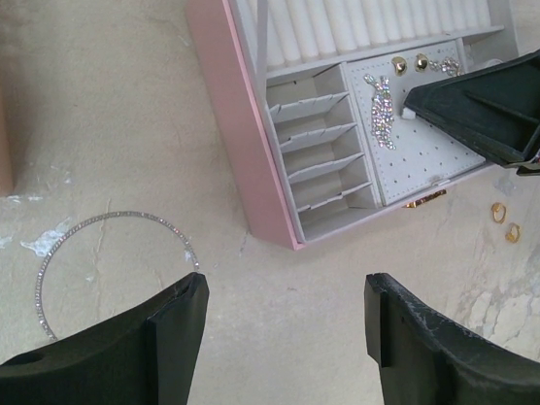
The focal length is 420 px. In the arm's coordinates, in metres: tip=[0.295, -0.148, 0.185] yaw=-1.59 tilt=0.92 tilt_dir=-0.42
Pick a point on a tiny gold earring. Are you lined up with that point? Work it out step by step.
Tiny gold earring: at (399, 62)
Spot straight below the gripper: (191, 244)
Error right in the image ≈ 0.122 m
Error up in the image ≈ 0.126 m
Image right, in the arm's axes = (cos(yaw), sin(yaw)) = (cos(-1.59), sin(-1.59)) = (-0.019, -1.000)
Image up, in the arm's axes = (-sin(yaw), cos(yaw)) = (1.000, -0.019)
Move = error right × image right + error up × image up = 0.122 × (-0.019, -1.000) + 0.126 × (1.000, -0.019) = (0.124, -0.124) m
Goal = tip + move = (0.295, -0.148) + (0.124, -0.124) = (0.419, -0.272) m
Distance to move = √(0.124² + (-0.124)²) = 0.175 m
Lined up (within 0.02 m)? 0.175 ≥ 0.02, so no
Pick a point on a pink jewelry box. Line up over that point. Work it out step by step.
Pink jewelry box: at (320, 181)
Spot straight below the gripper: (191, 244)
Error right in the image ≈ 0.068 m
Error up in the image ≈ 0.044 m
Image right, in the arm's axes = (cos(yaw), sin(yaw)) = (cos(-1.59), sin(-1.59)) = (-0.019, -1.000)
Image up, in the arm's axes = (-sin(yaw), cos(yaw)) = (1.000, -0.019)
Move = error right × image right + error up × image up = 0.068 × (-0.019, -1.000) + 0.044 × (1.000, -0.019) = (0.043, -0.069) m
Goal = tip + move = (0.295, -0.148) + (0.043, -0.069) = (0.338, -0.217) m
Distance to move = √(0.043² + (-0.069)²) = 0.081 m
Already lined up (within 0.02 m)? 0.081 ≥ 0.02, so no
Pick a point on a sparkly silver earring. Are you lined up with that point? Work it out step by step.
Sparkly silver earring: at (383, 100)
Spot straight below the gripper: (191, 244)
Error right in the image ≈ 0.107 m
Error up in the image ≈ 0.099 m
Image right, in the arm's axes = (cos(yaw), sin(yaw)) = (cos(-1.59), sin(-1.59)) = (-0.019, -1.000)
Image up, in the arm's axes = (-sin(yaw), cos(yaw)) = (1.000, -0.019)
Move = error right × image right + error up × image up = 0.107 × (-0.019, -1.000) + 0.099 × (1.000, -0.019) = (0.097, -0.109) m
Goal = tip + move = (0.295, -0.148) + (0.097, -0.109) = (0.392, -0.257) m
Distance to move = √(0.097² + (-0.109)²) = 0.146 m
Lined up (within 0.02 m)? 0.146 ≥ 0.02, so no
